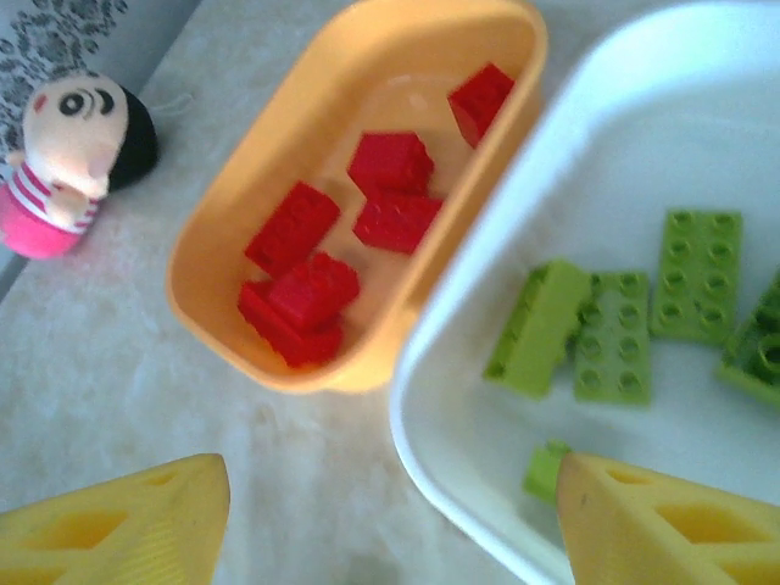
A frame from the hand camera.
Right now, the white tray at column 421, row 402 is 4.5 inches from the gripper tips.
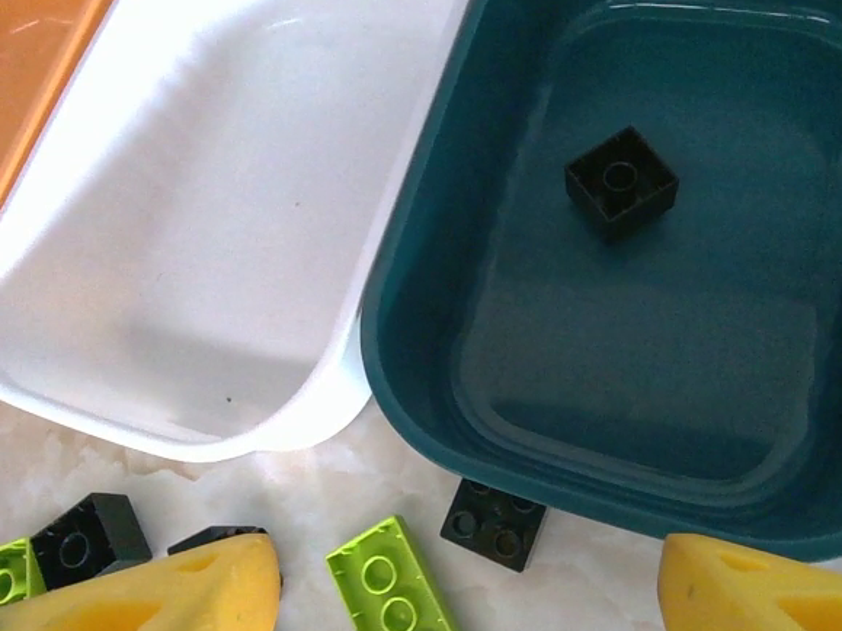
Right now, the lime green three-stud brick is 5.0 inches from the gripper tips.
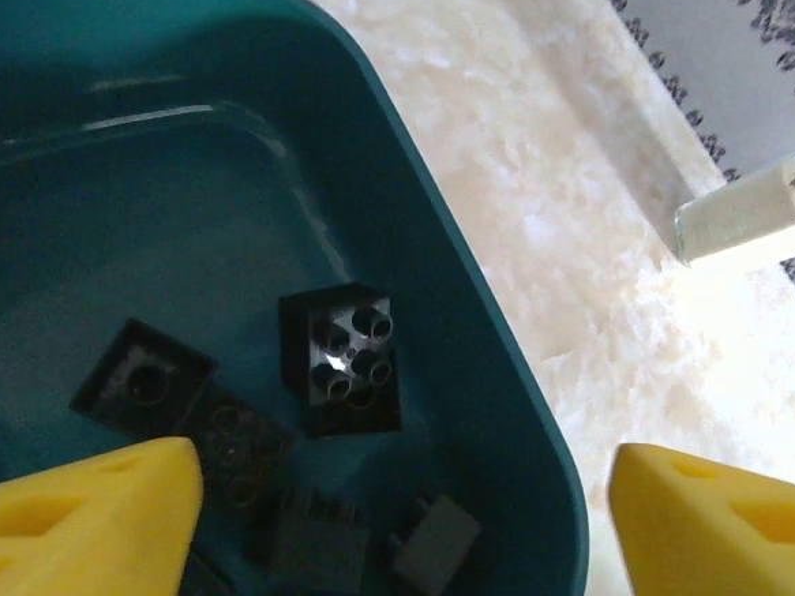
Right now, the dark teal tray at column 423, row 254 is 4.2 inches from the gripper tips.
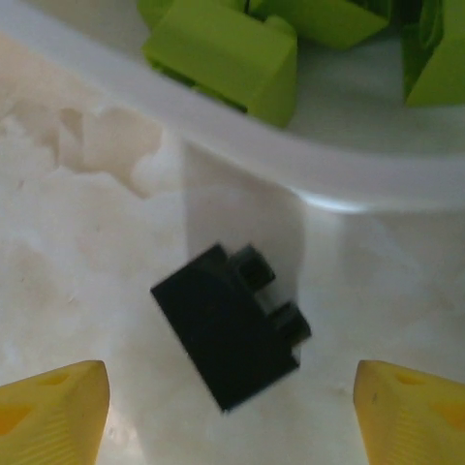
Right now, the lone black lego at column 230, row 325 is 0.8 inches from the gripper tips.
